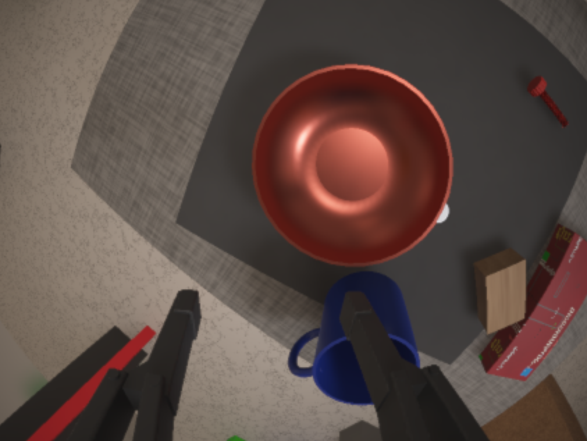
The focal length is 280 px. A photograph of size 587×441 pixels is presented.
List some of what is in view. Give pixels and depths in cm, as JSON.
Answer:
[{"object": "box", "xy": [545, 306], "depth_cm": 21.8}, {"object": "mug", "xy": [341, 358], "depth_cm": 26.5}, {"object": "bolt", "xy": [539, 88], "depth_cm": 17.6}, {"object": "bowl", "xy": [352, 166], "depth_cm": 25.4}, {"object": "block", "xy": [501, 290], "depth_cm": 22.6}]

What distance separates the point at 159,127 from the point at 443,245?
33.7 cm

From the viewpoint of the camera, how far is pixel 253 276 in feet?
1.02

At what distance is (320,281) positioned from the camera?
297 mm

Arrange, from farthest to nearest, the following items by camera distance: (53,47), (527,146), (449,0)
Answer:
(53,47) > (527,146) > (449,0)

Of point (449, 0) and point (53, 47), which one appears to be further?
point (53, 47)

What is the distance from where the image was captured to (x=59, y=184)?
1.22 metres

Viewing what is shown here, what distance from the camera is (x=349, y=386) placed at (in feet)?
0.76

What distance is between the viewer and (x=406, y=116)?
0.712 feet

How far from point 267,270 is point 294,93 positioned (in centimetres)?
18.7

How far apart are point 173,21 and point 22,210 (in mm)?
2236

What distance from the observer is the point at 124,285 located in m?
1.31

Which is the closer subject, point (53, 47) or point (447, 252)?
point (447, 252)

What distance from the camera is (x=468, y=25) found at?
0.19 m

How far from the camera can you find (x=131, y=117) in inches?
11.19

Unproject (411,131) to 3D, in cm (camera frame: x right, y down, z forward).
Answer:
(10.5, -7.8, 22.4)

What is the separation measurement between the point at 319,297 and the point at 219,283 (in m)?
0.12

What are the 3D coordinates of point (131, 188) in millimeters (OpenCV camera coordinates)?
(-206, -42, 311)
